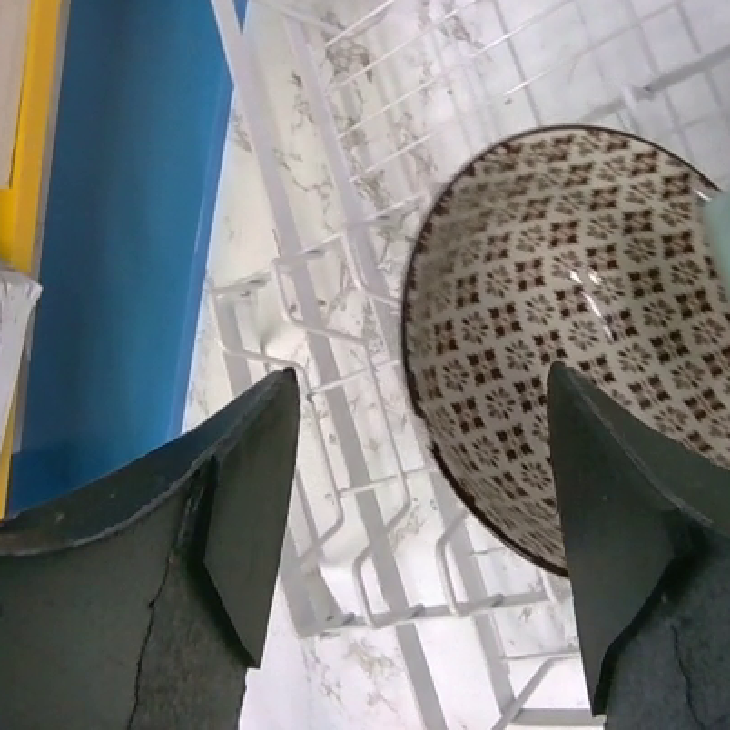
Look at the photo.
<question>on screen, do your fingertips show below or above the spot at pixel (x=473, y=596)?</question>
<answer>above</answer>
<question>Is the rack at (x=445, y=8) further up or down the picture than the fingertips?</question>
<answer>up</answer>
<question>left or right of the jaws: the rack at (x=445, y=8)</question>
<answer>right</answer>
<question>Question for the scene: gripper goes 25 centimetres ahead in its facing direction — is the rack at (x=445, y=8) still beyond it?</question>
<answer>yes</answer>
